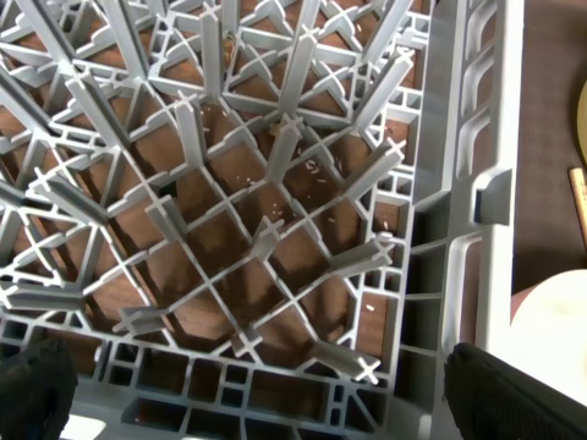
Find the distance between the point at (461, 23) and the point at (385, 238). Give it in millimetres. 152 millimeters
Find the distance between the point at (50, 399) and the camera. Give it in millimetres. 84 millimeters
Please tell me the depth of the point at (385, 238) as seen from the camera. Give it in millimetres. 271 millimeters
